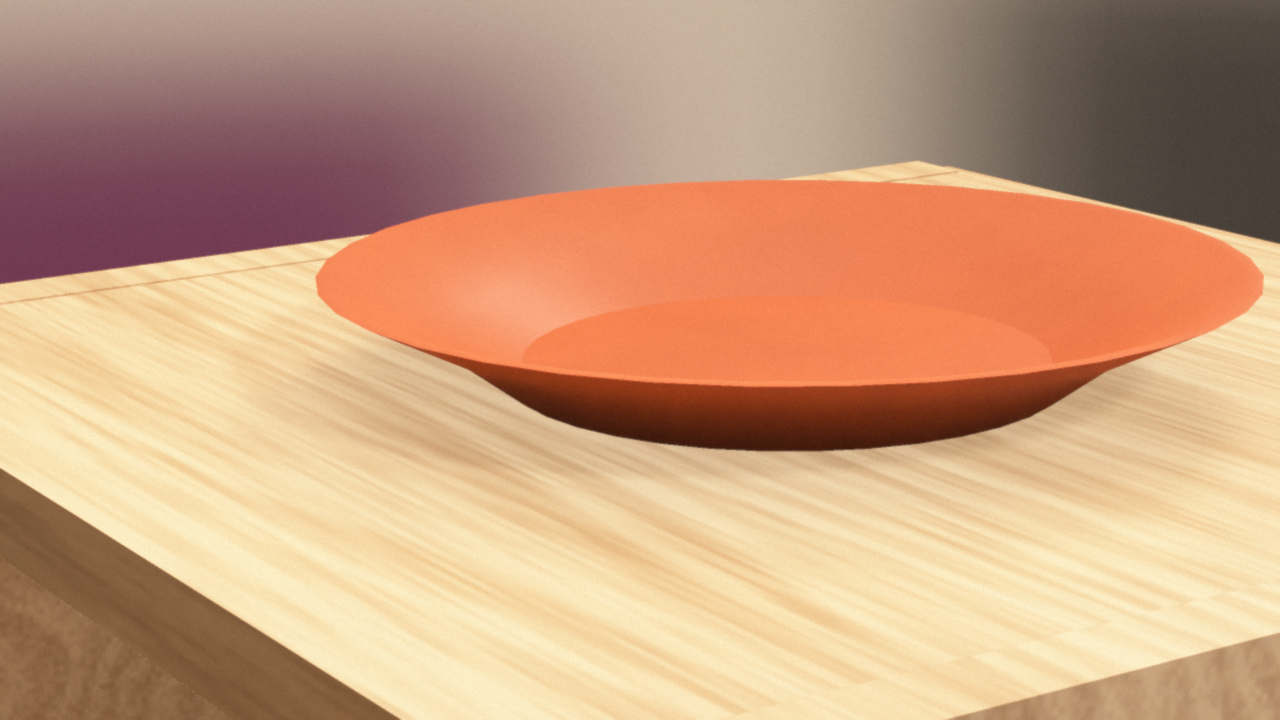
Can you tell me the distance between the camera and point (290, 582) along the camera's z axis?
0.456 metres

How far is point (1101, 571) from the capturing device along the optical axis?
1.499 ft

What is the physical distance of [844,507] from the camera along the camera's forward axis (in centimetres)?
49.1

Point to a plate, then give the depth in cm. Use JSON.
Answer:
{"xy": [789, 305], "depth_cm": 61.5}

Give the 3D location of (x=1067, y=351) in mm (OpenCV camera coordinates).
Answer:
(82, -2, 570)

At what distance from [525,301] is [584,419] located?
0.077 meters

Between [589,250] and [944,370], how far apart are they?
0.099 metres

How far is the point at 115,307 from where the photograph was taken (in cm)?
63.8

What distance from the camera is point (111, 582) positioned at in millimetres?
482

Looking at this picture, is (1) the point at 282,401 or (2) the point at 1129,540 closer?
(2) the point at 1129,540

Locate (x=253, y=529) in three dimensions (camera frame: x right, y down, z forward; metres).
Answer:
(-0.063, 0.028, 0.482)

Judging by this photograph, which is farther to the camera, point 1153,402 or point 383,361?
point 383,361

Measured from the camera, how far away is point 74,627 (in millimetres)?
666

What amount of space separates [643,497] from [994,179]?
0.970ft

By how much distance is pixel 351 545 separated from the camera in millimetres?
474

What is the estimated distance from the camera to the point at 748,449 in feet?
1.717

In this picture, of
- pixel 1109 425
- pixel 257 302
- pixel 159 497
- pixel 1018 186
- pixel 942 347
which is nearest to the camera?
pixel 159 497

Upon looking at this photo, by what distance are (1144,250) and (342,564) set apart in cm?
20.8
